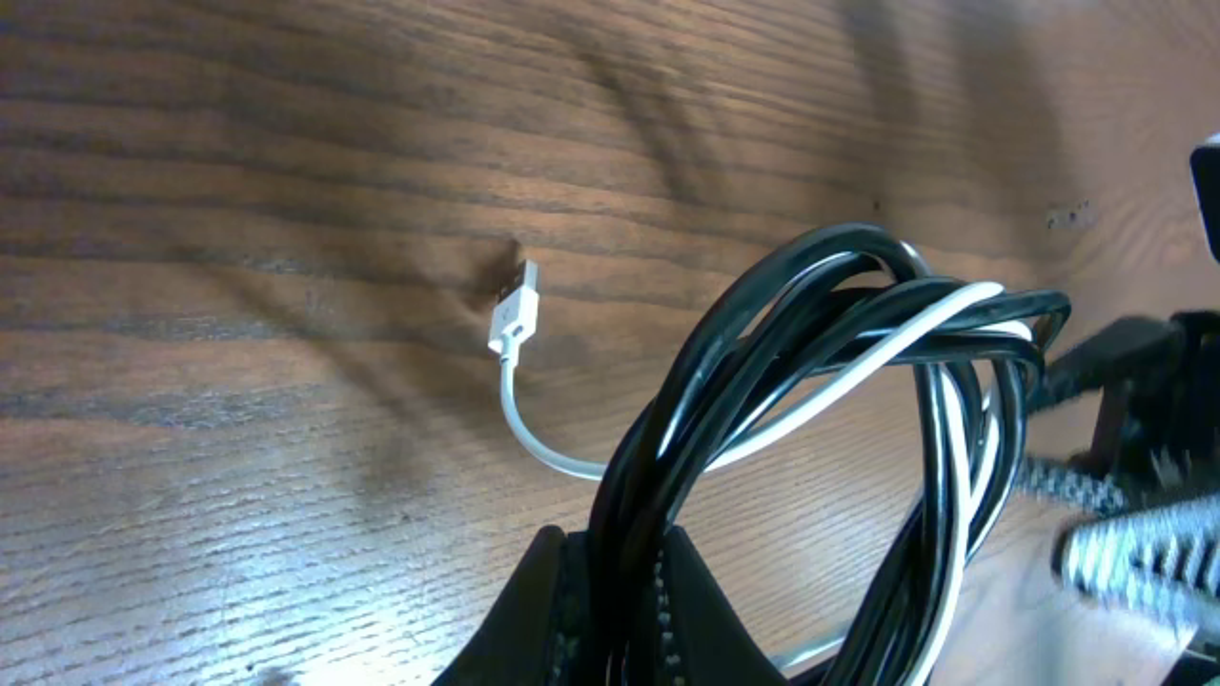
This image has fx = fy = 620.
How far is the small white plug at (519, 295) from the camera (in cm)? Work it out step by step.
Physical size ≈ 2.4 cm
Edge pixels: (510, 337), (527, 260)
Size in the image = sqrt((527 - 510)^2 + (337 - 260)^2) = 79 px
Distance = focal length * physical size / size in the image = 620 * 2.4 / 79 = 18.8 cm
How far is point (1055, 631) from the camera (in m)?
0.464
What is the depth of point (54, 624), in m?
0.125
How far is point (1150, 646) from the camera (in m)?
0.625
